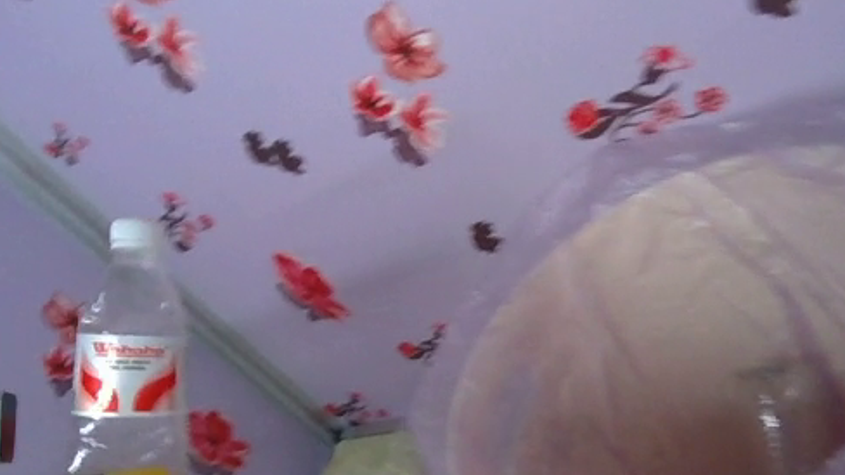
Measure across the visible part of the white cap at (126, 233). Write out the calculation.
Physical span ≈ 3.0 cm
Opposite edges: (109, 233), (158, 235)
Span in the image = √((158 - 109)² + (235 - 233)²) = 49 px
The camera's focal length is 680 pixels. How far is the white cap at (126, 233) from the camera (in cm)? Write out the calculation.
Distance = focal length × physical span / span in the image = 680 × 3.0 / 49 = 41.6 cm
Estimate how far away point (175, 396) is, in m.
0.417
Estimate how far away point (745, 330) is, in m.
0.444
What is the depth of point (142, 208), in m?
0.812
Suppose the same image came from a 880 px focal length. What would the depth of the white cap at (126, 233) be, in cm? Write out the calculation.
Distance = focal length × physical span / span in the image = 880 × 3.0 / 49 = 53.9 cm
